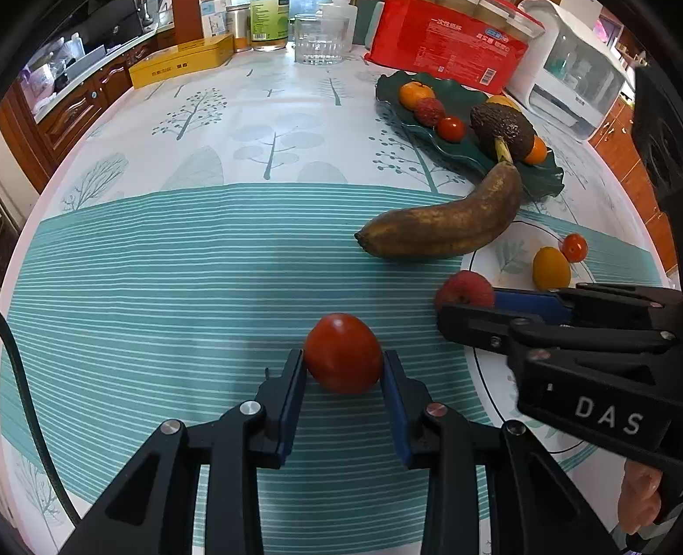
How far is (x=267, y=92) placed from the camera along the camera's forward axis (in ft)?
0.834

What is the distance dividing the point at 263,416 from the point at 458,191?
211 millimetres

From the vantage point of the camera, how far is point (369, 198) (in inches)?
7.19

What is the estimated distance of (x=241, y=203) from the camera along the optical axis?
6.60 inches

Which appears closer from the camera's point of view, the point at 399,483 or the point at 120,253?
the point at 399,483

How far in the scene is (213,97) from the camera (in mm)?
246

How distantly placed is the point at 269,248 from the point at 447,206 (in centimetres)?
10.7

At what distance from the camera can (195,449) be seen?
0.058m

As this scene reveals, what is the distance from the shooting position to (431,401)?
8.0 centimetres

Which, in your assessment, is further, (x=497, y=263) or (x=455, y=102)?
(x=455, y=102)

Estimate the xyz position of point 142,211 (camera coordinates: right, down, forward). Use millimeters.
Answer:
(-150, -52, 158)

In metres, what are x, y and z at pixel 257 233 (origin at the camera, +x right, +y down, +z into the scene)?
(-0.052, -0.027, 0.158)

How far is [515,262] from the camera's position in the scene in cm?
17.5

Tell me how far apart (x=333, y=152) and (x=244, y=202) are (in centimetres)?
8.6

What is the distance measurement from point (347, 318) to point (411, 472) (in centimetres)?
8.6

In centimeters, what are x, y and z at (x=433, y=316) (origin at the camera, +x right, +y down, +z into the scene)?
(5.3, 2.2, 14.7)

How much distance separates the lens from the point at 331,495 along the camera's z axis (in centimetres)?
9.7

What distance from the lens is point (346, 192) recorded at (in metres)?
0.183

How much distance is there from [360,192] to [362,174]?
0.069ft

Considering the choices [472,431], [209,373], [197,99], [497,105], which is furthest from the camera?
[197,99]

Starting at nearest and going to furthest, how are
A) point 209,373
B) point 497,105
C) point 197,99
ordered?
point 209,373 < point 497,105 < point 197,99

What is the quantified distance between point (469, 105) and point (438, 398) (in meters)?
0.369
